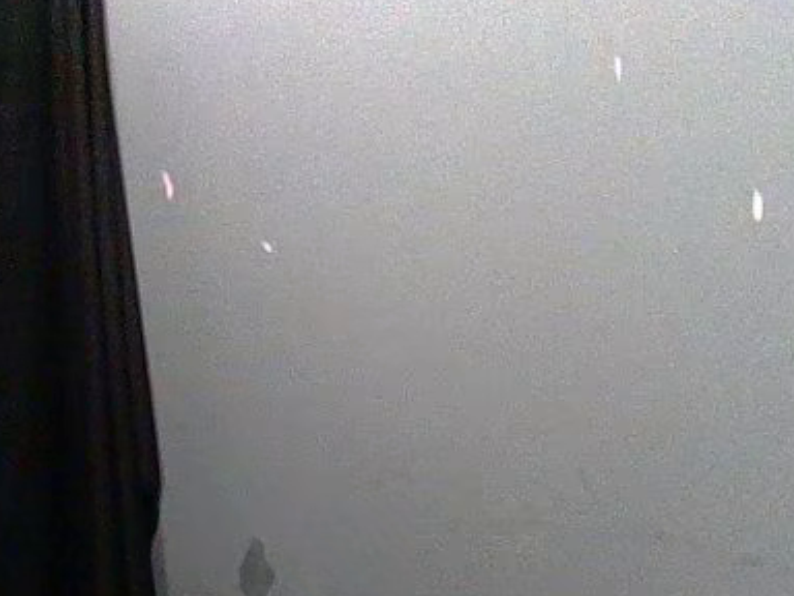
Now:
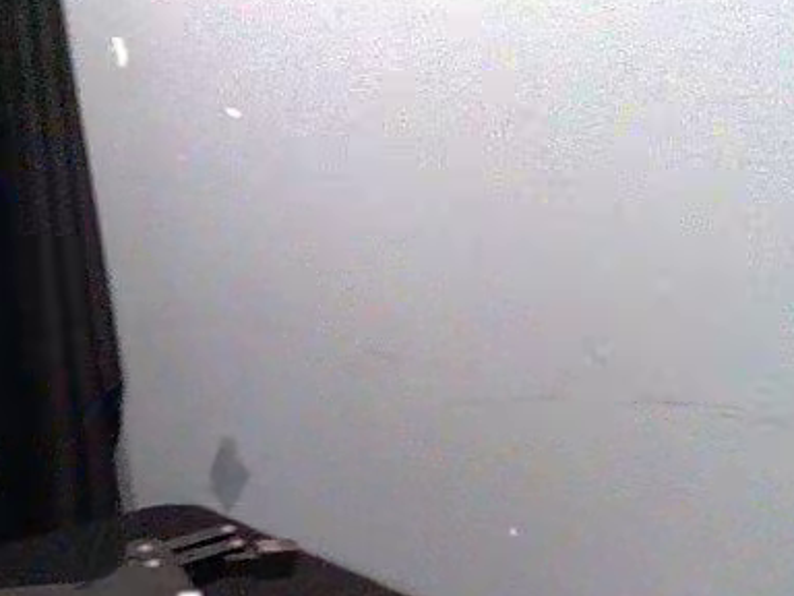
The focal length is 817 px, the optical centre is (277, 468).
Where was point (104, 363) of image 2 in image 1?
[143, 462]
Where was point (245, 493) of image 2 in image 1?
[270, 592]
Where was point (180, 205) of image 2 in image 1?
[217, 324]
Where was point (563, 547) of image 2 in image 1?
out of view
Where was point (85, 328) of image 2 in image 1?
[127, 429]
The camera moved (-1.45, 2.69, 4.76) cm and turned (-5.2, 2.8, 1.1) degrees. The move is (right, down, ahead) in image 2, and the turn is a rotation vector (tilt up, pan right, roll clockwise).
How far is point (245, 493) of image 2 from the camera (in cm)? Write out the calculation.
Match in image 1: (270, 592)
Lens distortion: small
Corrected for the turn = (270, 592) rotated by (5.2, -2.8, -1.1) degrees = (232, 518)
Shift in y = 518 − 493 = 25 px
Pixels from centre = 518 − 468 = 50 px
Depth = (focal length × move down − pixels from centre × move ahead) / shift = (817 × 2.69 − 50 × 4.76) / 25 = (2197.73 − 238) / 25 = 1959.73 / 25 = 78.4 cm
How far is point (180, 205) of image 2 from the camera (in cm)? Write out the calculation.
Match in image 1: (217, 324)
Lens distortion: small
Corrected for the turn = (217, 324) rotated by (5.2, -2.8, -1.1) degrees = (171, 247)
Shift in y = 247 − 205 = 42 px
Pixels from centre = 247 − 468 = -221 px
Depth = (focal length × move down − pixels from centre × move ahead) / shift = (817 × 2.69 − (-221) × 4.76) / 42 = (2197.73 − (-1051.96)) / 42 = 3249.69 / 42 = 77.4 cm
